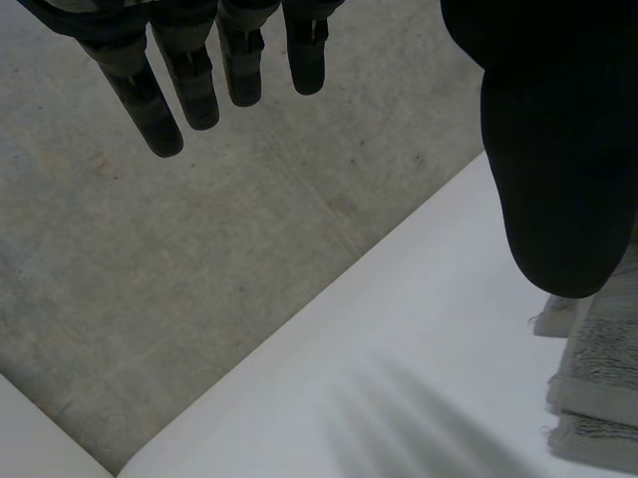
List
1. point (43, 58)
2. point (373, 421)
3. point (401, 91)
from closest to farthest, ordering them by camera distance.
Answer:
point (373, 421)
point (43, 58)
point (401, 91)

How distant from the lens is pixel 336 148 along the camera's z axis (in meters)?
0.727

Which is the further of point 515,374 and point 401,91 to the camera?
point 401,91

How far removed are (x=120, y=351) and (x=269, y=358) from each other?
0.838ft

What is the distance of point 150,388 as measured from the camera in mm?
663

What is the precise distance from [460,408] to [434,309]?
141 millimetres

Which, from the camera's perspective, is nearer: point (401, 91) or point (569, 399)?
point (569, 399)

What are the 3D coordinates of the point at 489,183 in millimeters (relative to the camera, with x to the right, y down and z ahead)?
(269, -93, 618)

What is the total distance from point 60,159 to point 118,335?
0.971 ft

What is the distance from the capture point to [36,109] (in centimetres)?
59.9

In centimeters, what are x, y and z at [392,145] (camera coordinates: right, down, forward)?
(13.9, -18.7, 75.4)

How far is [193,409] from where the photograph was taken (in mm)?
652

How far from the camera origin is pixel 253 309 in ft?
2.303

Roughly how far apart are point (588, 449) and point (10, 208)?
0.750 meters

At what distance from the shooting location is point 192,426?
59.2 centimetres

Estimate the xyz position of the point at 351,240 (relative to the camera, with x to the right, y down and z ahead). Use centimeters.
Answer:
(5.9, -0.4, 74.3)

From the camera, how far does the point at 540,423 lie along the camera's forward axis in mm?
236

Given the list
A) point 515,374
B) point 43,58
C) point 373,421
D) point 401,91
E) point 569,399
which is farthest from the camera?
point 401,91

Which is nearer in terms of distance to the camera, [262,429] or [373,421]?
[373,421]

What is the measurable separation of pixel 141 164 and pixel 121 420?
431 millimetres

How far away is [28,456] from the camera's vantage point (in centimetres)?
52.9

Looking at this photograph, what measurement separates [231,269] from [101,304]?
0.217 metres

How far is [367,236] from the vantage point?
0.751 m
